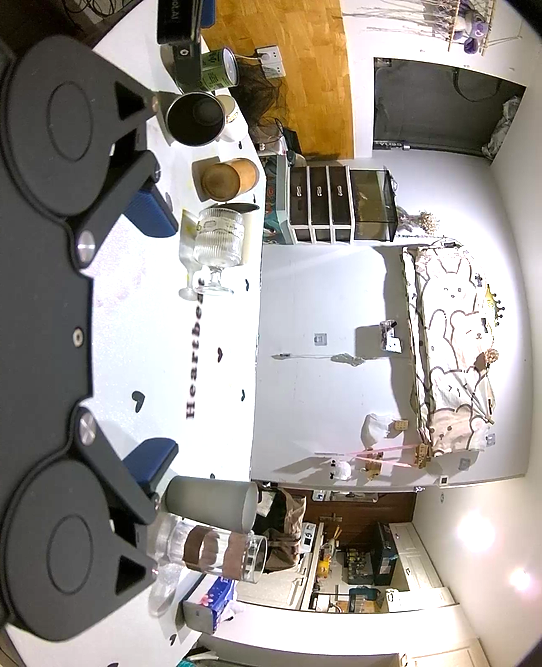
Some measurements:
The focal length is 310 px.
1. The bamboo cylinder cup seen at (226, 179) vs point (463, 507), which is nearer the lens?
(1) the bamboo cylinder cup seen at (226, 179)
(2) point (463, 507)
(1) the bamboo cylinder cup seen at (226, 179)
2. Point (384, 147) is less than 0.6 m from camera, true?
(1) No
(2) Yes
(1) No
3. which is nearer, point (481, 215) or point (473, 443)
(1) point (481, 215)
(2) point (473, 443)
(2) point (473, 443)
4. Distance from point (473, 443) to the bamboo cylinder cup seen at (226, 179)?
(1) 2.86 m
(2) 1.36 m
(2) 1.36 m
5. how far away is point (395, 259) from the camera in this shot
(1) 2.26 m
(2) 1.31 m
(2) 1.31 m
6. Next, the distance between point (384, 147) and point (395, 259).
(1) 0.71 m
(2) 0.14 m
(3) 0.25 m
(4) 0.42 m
(1) 0.71 m
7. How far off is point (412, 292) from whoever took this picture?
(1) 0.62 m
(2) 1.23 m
(2) 1.23 m
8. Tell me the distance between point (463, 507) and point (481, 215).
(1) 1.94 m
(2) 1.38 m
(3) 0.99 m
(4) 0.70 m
(1) 1.94 m
